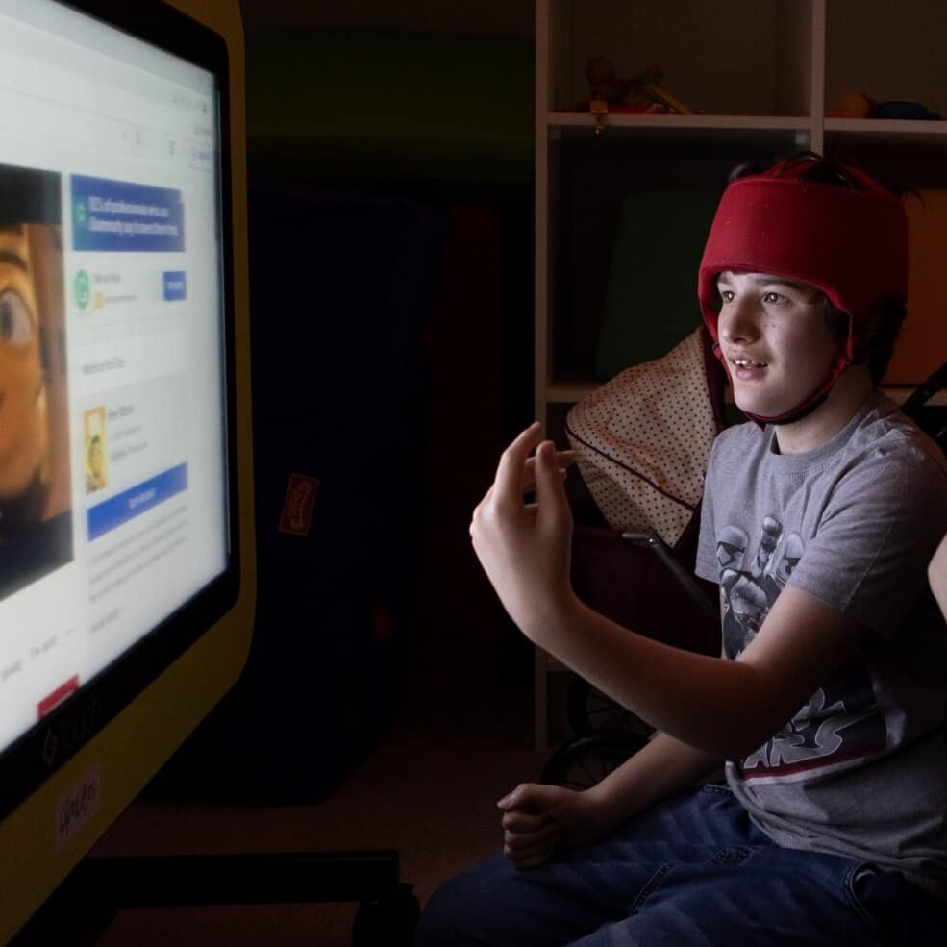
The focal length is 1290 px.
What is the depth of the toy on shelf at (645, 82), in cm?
203.3
